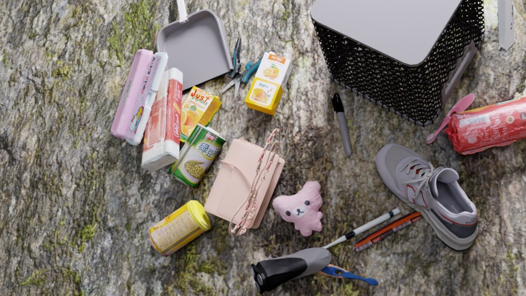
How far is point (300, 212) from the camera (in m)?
0.97
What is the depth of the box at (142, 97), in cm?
110.9
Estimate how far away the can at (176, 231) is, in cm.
102.7
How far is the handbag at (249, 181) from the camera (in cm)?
97.5
